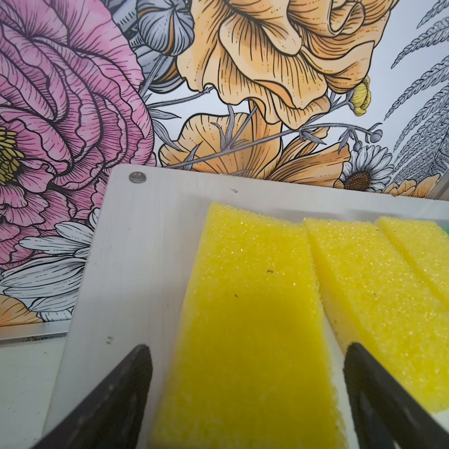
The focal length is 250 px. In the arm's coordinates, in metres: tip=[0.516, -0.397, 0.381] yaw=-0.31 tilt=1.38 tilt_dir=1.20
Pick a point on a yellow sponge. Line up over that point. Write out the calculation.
Yellow sponge: pixel (250, 296)
Going straight down, the gripper lands at: (249, 363)
Gap right in the picture ≈ 0.000 m
Gap up in the picture ≈ 0.027 m
Picture right, in the arm's axes = (cos(yaw), sin(yaw)) = (cos(-0.31), sin(-0.31)) = (0.952, -0.305)
Picture up, in the arm's axes = (-sin(yaw), cos(yaw)) = (0.305, 0.952)
Move = gap right · picture right + gap up · picture up = 0.000 · (0.952, -0.305) + 0.027 · (0.305, 0.952) = (0.008, 0.026) m
New position = tip + move = (0.516, -0.397) + (0.008, 0.026) = (0.524, -0.371) m
Distance to move = √(0.008² + 0.026²) = 0.027 m
Lined up before the move (within 0.02 m)? 0.027 ≥ 0.02, so no
